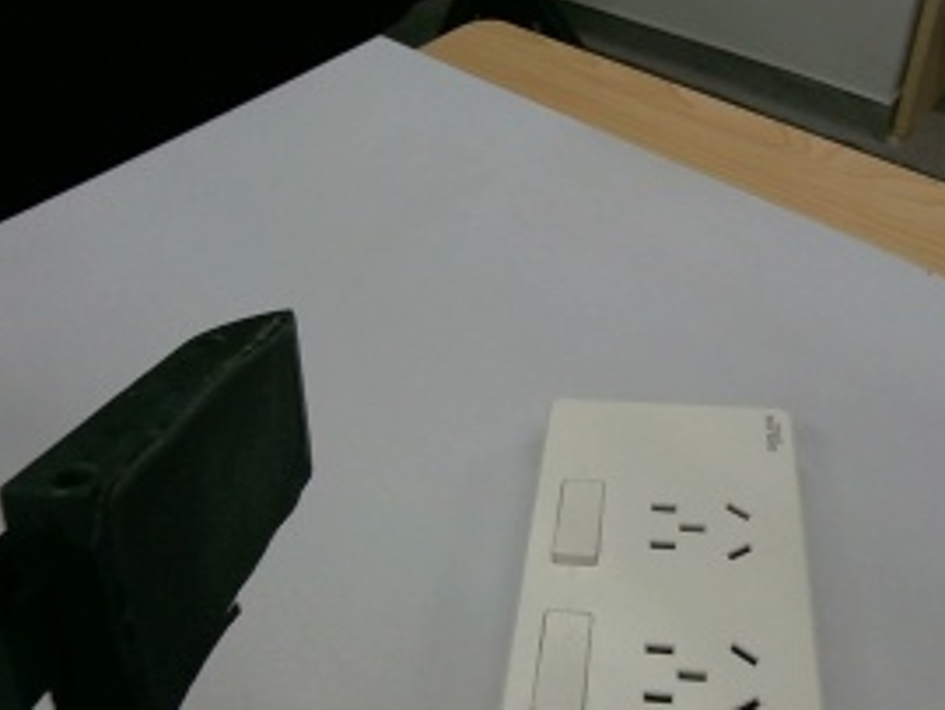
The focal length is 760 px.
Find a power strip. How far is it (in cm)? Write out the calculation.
Location: (666, 613)
Edge pixels: (530, 554), (803, 554)
Size in pixels = 803 − 530 = 273 px
Physical size ≈ 8.2 cm
Distance from the camera = focal length × physical size / size in pixels = 760 × 8.2 / 273 = 22.8 cm
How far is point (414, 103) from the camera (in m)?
0.482
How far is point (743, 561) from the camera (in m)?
0.227
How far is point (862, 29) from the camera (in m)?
1.405
